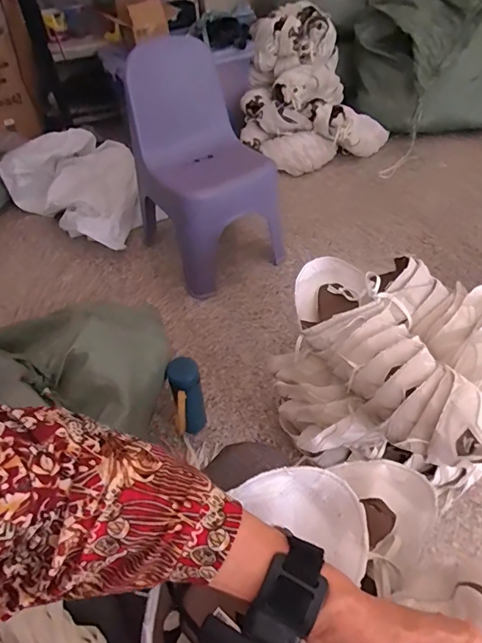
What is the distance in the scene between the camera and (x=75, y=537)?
0.836 ft

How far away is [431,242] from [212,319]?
771 millimetres

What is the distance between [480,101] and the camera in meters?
1.74

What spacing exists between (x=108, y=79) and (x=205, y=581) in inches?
68.24

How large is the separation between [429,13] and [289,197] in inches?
35.11

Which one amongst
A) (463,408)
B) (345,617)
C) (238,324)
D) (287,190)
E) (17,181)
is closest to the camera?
(345,617)

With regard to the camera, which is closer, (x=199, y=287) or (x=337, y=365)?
(x=337, y=365)

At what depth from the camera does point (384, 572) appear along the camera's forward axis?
44.7 cm

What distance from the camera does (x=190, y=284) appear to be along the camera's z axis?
47.93 inches

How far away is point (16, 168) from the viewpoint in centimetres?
131.7

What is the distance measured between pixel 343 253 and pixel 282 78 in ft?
2.48

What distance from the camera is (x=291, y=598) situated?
9.79 inches

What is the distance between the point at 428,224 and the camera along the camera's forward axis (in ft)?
4.71

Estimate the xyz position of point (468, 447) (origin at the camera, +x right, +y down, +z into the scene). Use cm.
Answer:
(31.3, 17.3, 58.3)

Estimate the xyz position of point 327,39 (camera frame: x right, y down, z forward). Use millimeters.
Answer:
(319, -1042, 1570)

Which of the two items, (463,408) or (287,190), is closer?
(463,408)

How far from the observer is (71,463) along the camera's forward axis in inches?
10.10

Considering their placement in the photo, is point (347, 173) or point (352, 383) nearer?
point (352, 383)

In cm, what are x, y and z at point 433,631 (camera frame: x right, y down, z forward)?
(11.3, 18.2, 24.8)

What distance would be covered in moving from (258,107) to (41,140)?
0.79 metres

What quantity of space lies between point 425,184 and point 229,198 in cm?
87.6

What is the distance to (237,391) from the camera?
3.408 feet

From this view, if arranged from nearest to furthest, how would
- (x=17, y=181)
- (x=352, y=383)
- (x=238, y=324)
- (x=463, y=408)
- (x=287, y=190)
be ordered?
1. (x=463, y=408)
2. (x=352, y=383)
3. (x=238, y=324)
4. (x=17, y=181)
5. (x=287, y=190)
